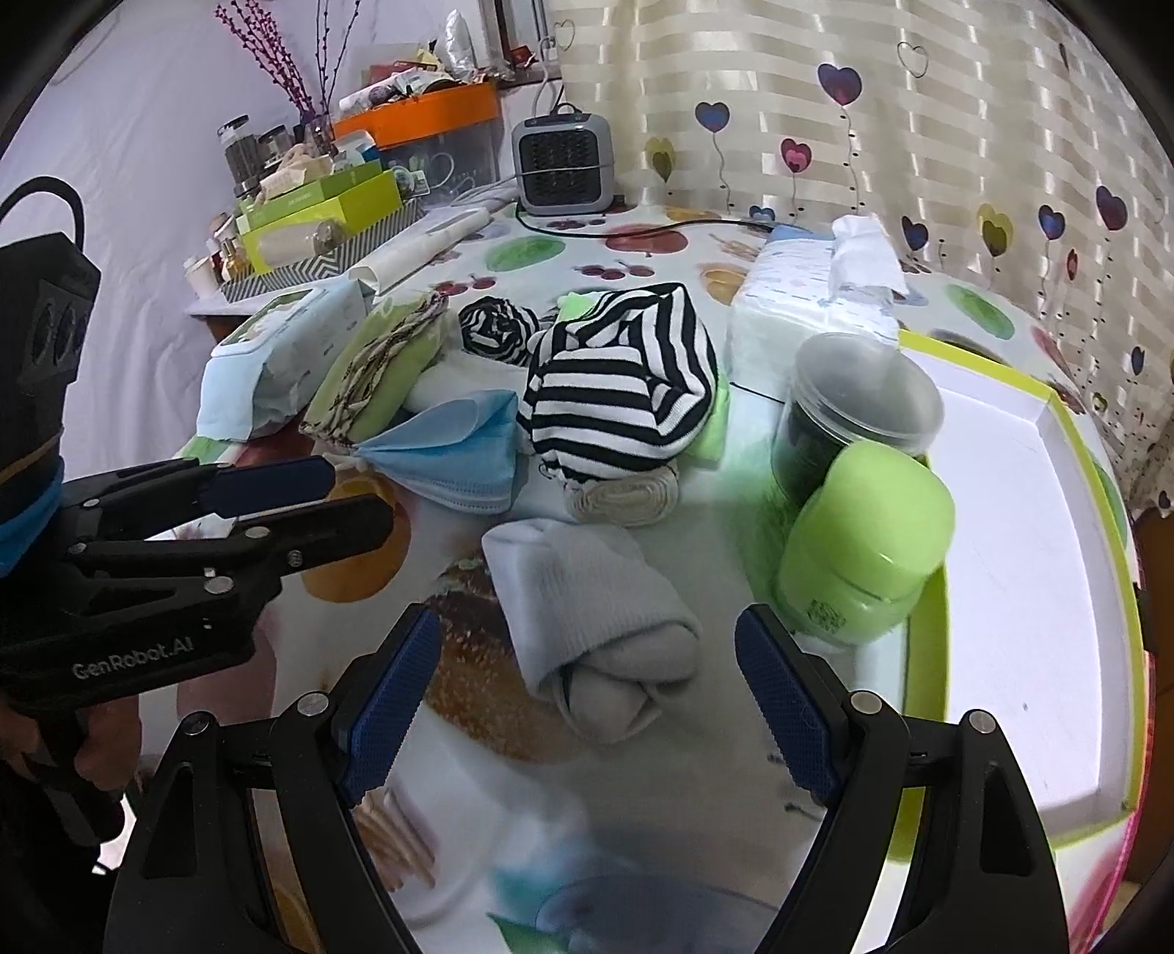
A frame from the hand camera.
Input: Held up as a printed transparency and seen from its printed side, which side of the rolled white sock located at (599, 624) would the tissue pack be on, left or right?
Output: right
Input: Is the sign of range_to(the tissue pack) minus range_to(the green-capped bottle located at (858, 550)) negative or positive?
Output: positive
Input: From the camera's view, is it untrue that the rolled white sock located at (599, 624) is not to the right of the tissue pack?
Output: no
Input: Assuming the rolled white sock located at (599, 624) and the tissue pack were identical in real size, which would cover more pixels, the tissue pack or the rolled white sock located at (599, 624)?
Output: the rolled white sock
